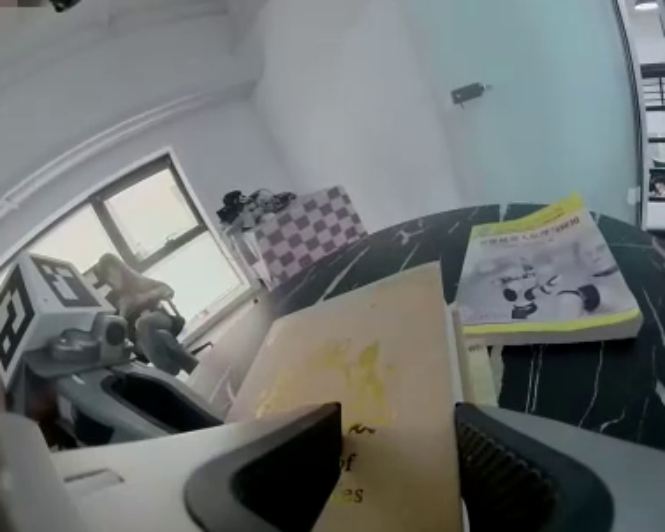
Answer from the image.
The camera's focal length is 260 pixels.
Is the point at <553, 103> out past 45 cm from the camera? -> yes
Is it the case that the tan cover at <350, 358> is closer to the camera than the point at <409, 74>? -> yes
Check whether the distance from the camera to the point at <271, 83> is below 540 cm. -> yes
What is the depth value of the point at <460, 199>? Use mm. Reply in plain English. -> The camera is separated from the point at <460, 199> by 1615 mm.
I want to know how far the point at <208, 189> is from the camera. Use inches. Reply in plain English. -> The point at <208, 189> lies at roughly 111.5 in from the camera.
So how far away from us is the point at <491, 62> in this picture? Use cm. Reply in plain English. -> The range from the camera to the point at <491, 62> is 99.5 cm.
